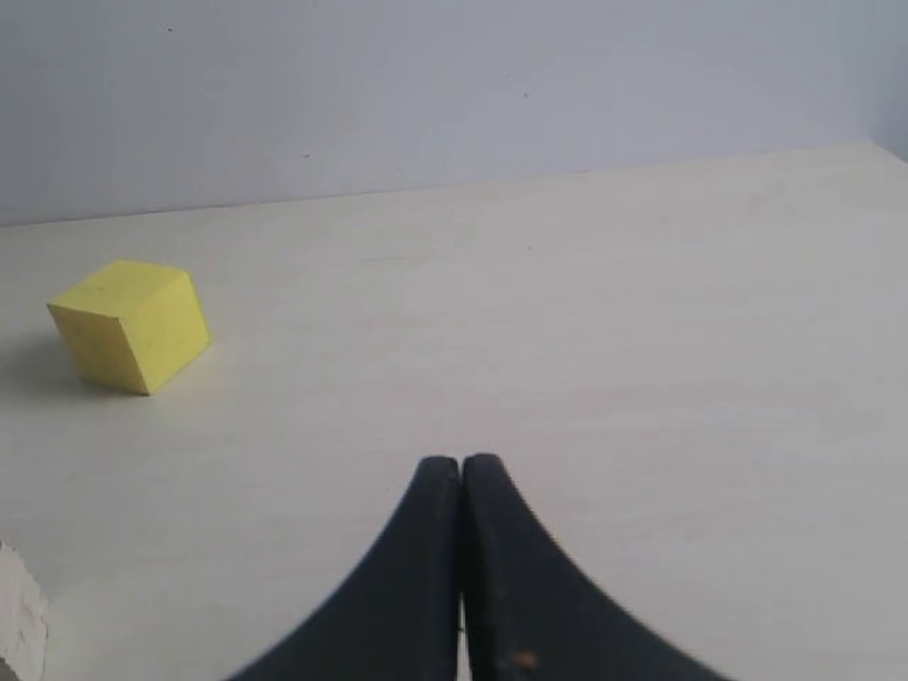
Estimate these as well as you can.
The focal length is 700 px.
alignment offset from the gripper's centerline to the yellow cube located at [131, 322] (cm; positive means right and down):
[-19.0, 8.0]
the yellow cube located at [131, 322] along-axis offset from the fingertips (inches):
11.6
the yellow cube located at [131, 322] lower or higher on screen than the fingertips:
higher
